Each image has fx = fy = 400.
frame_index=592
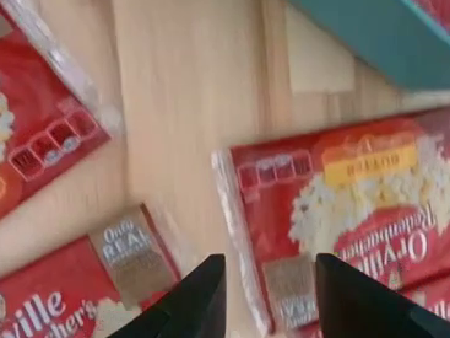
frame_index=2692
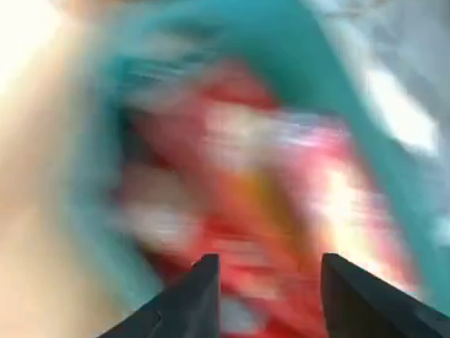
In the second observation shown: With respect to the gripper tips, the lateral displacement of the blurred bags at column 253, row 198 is 3 millimeters to the left.
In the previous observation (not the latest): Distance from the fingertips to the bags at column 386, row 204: 154 millimeters.
